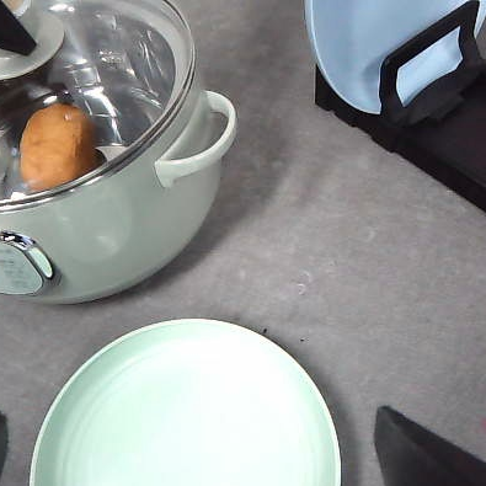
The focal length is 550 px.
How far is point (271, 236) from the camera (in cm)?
46.0
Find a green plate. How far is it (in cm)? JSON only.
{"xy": [185, 468], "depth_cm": 37.0}
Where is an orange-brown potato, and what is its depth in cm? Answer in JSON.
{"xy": [55, 147], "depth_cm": 41.7}
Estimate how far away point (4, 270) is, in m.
0.381
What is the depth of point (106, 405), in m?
0.396
